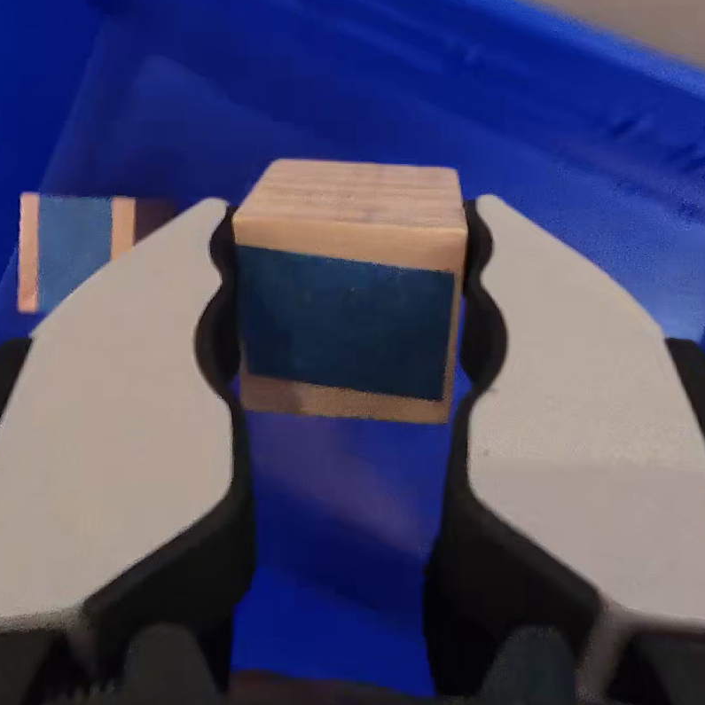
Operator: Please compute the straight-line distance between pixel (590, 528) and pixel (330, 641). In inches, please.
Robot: 8.6
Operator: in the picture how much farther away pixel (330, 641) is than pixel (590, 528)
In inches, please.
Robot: 7.9
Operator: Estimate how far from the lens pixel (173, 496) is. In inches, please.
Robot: 2.9
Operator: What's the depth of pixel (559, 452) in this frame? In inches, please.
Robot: 3.1
